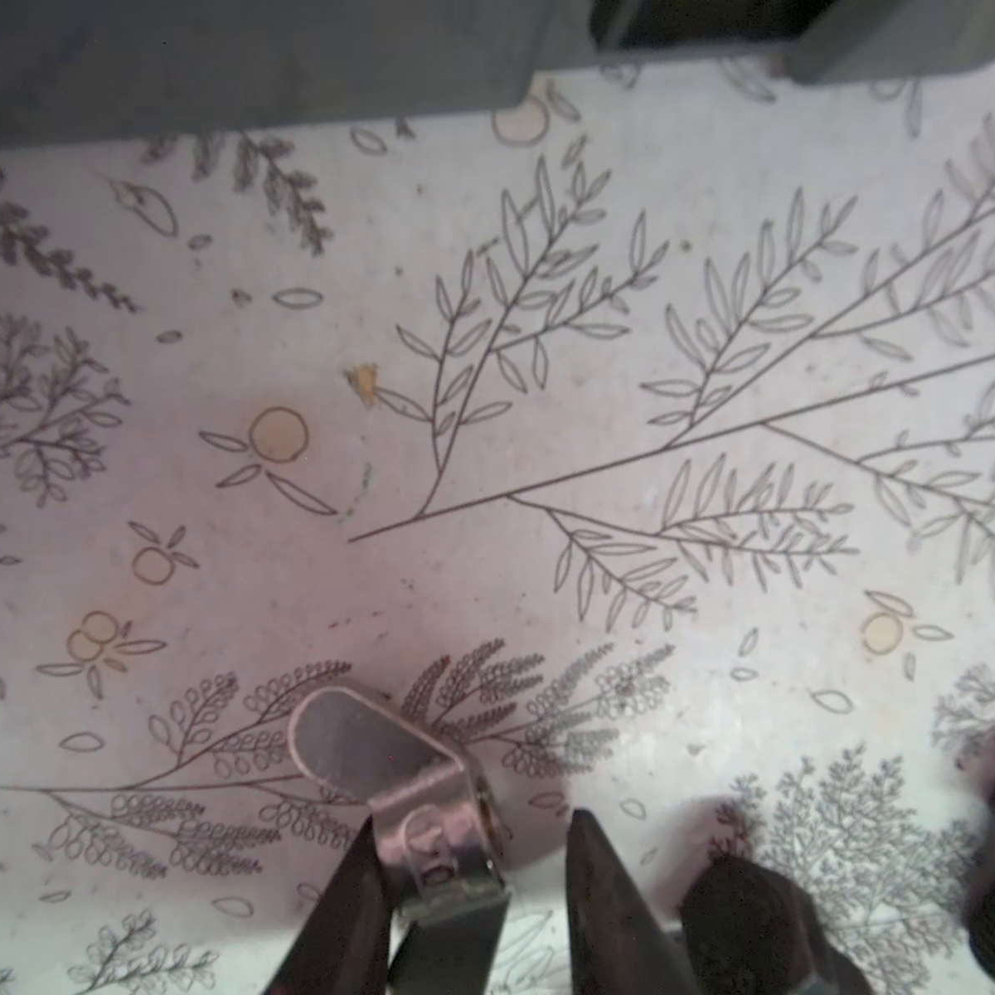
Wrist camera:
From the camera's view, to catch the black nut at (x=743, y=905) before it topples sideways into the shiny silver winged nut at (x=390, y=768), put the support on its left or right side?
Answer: left
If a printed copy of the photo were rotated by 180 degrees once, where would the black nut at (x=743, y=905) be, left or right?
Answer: left
